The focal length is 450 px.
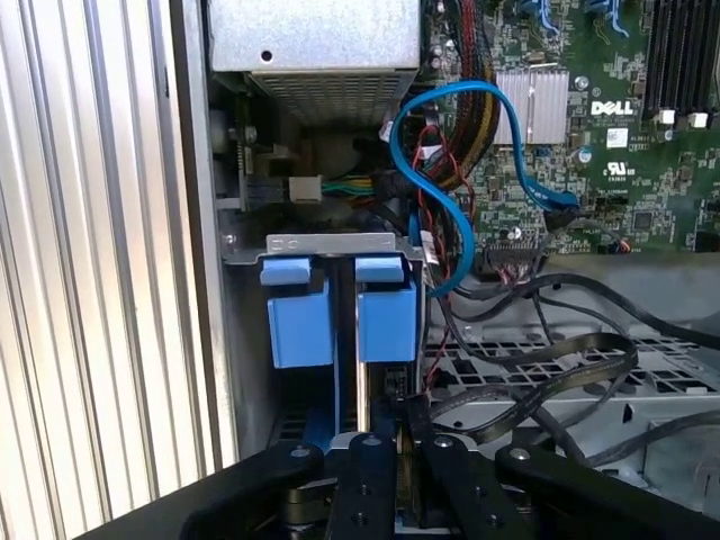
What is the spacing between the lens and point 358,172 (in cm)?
27.5

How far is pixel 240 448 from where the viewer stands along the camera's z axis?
0.554 feet

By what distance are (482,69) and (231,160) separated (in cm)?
12.5

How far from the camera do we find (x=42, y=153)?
29.2 cm

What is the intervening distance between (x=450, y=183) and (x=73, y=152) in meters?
0.247

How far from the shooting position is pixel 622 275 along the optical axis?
1.034 feet

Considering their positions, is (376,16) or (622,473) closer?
(376,16)

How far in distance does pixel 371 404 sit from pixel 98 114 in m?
0.264

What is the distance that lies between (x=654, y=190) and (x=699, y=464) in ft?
0.570

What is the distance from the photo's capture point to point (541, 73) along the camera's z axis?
267 mm

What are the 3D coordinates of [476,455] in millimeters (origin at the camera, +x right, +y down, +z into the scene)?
(27, 41, 102)

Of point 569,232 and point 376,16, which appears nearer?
point 376,16

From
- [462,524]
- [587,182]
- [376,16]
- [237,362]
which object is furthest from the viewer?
[587,182]

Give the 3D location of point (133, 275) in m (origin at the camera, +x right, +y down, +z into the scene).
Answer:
(-0.158, -0.001, 0.309)

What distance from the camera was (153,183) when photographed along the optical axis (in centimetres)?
29.9

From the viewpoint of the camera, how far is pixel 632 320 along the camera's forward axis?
314 mm

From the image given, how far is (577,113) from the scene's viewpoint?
278mm
